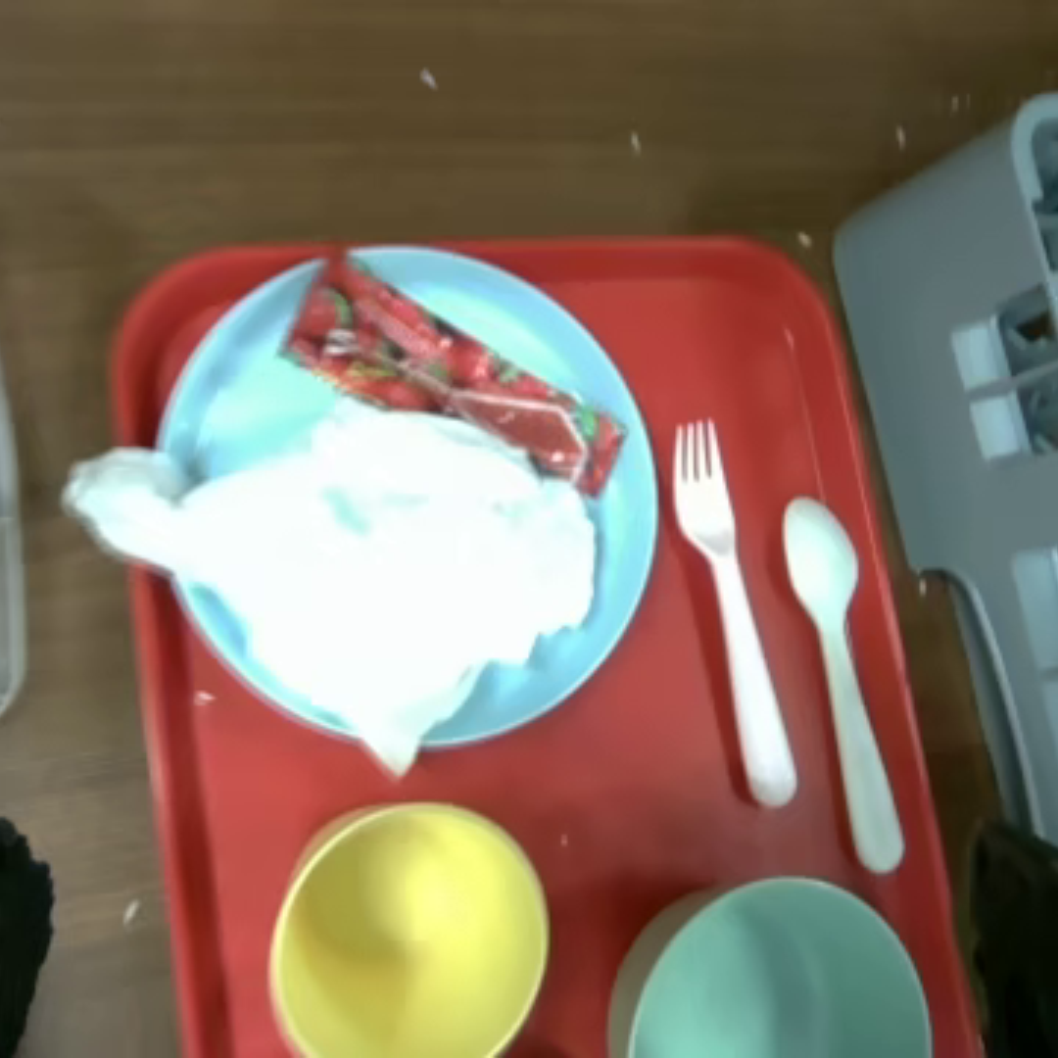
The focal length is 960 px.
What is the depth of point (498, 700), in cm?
35.3
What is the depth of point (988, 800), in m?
0.420
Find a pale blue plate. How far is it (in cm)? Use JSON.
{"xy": [248, 401], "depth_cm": 35.1}
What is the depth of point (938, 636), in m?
0.427
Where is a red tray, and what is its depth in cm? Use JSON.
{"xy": [606, 783], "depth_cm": 37.1}
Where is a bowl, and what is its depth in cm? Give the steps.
Location: (412, 921)
Edges: (277, 931), (548, 931)
Apparent size = 548 - 277 = 271 px
True size ≈ 7.5 cm
Distance = focal length · true size / apparent size = 960 · 7.5 / 271 = 26.6 cm
